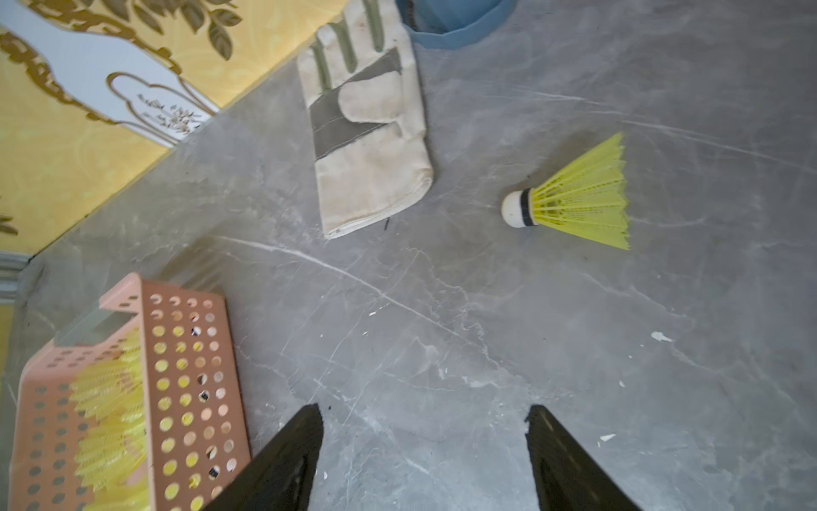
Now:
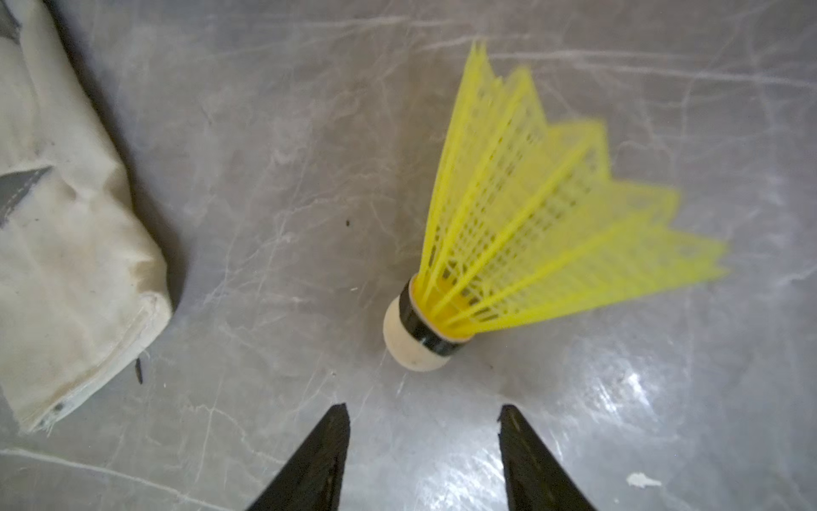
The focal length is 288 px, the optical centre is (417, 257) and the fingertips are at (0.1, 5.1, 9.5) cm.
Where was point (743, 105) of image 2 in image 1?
[745, 163]
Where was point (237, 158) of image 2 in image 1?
[481, 138]
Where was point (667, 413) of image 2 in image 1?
[681, 301]
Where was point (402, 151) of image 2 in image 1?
[566, 150]
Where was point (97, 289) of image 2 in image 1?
[393, 177]
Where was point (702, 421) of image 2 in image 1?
[701, 310]
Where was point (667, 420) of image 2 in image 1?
[680, 305]
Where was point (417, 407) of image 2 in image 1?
[537, 271]
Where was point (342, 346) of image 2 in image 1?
[505, 233]
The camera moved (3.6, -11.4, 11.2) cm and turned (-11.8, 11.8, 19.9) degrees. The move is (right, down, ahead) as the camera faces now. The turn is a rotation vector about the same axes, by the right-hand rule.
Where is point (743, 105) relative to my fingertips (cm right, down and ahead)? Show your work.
Same point in image 1: (745, 163)
Lens distortion: small
Corrected for the turn = (745, 163) rotated by (11.8, -11.8, -19.9) degrees = (609, 23)
Parallax in x = 609 - 743 = -134 px
Pixels from centre = 609 - 417 = 192 px
Depth = (focal length * move right - pixels from centre * move ahead) / parallax = (288 * 3.6 - 192 * 11.2) / (-134) = (1036.8 - 2150.4) / (-134) = -1113.6 / (-134) = 8.3 cm
Right of the camera ≈ 9.4 cm
Down from the camera ≈ -4.1 cm
Offset = (right, down, depth) - fingertips = (9.4, -4.1, 8.3) - (0.1, 5.1, 9.5) = (9.3, -9.2, -1.2) cm
Between the fingers? no
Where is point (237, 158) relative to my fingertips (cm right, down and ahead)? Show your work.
Same point in image 1: (481, 138)
Lens distortion: small
Corrected for the turn = (481, 138) rotated by (11.8, -11.8, -19.9) degrees = (366, 57)
Parallax in x = 366 - 237 = 129 px
Pixels from centre = 366 - 417 = -51 px
Depth = (focal length * move right - pixels from centre * move ahead) / parallax = (288 * 3.6 - (-51) * 11.2) / 129 = (1036.8 - (-571.2)) / 129 = 1608 / 129 = 12.5 cm
Right of the camera ≈ -7.9 cm
Down from the camera ≈ -4.1 cm
Offset = (right, down, depth) - fingertips = (-7.9, -4.1, 12.5) - (0.1, 5.1, 9.5) = (-8.0, -9.2, 3.0) cm
Between the fingers? no
